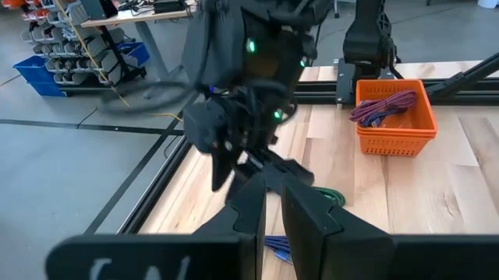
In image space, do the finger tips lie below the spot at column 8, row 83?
Yes.
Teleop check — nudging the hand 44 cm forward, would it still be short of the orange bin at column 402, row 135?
no
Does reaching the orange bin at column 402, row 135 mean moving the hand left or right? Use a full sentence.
The orange bin at column 402, row 135 is positioned to the gripper's right.
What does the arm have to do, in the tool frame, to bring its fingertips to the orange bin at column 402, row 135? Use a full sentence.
The fingertips will meet the orange bin at column 402, row 135 after a gripper-frame move of 22.7 cm to the right, 7.0 cm down and 28.1 cm forward.
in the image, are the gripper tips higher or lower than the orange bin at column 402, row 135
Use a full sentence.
The gripper tips are lower in the image.
